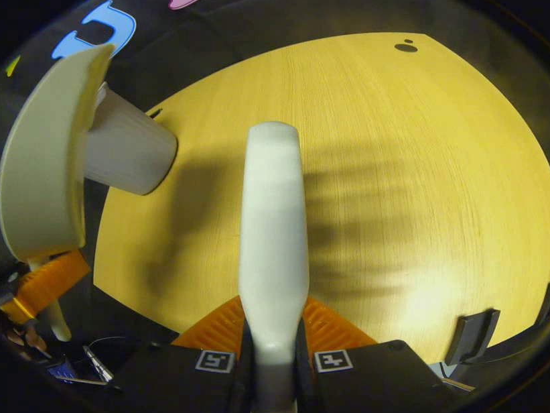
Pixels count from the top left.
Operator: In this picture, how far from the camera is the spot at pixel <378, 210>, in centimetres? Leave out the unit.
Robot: 22.2
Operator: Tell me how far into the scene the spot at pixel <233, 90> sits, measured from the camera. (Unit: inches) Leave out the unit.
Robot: 17.2
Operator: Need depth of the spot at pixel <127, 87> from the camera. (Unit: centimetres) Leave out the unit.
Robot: 52.7
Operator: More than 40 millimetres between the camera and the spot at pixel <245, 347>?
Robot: Yes.
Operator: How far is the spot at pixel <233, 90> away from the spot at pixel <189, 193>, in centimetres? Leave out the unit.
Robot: 30.3
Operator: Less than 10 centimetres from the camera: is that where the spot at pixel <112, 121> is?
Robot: No.
